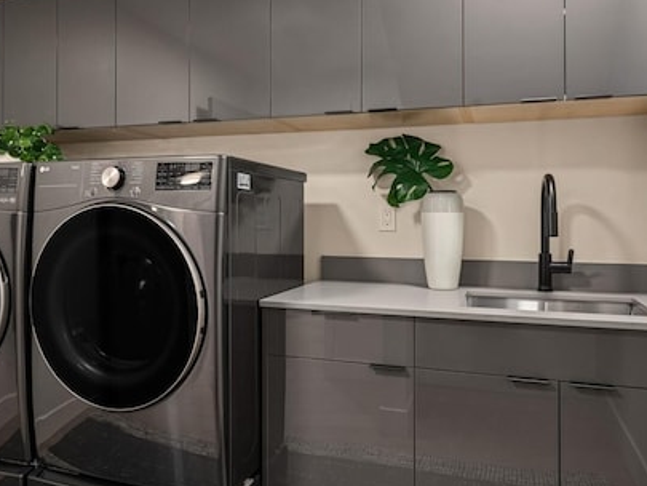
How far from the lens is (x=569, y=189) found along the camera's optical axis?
2.21 metres

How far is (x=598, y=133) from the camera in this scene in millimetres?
2181

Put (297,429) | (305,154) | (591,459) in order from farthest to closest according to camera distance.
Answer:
(305,154) > (297,429) > (591,459)

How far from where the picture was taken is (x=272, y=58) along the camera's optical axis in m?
2.19

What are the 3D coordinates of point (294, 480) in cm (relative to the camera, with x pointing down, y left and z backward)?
(79, 10, -185)

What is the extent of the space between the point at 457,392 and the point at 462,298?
1.44 feet

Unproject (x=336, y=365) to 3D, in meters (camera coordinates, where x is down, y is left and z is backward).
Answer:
(0.40, -0.04, -1.81)

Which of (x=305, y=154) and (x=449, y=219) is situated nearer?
(x=449, y=219)

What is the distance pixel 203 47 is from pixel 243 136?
1.55 ft

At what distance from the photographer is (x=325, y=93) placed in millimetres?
2134

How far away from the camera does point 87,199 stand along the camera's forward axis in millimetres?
1798

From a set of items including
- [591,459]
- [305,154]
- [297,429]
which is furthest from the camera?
[305,154]

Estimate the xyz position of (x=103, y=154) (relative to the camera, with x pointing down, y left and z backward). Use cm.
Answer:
(-46, 116, -291)

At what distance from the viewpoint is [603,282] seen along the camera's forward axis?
2168 mm

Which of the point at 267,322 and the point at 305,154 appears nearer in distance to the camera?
the point at 267,322

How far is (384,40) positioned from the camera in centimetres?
205

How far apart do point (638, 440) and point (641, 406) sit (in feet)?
0.30

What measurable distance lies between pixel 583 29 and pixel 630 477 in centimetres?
136

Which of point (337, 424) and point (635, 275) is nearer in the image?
point (337, 424)

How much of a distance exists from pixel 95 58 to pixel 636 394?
7.91 feet

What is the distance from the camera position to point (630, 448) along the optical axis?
1.52 m

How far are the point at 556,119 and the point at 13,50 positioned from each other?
244 centimetres

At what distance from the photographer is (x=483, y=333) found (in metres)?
1.65
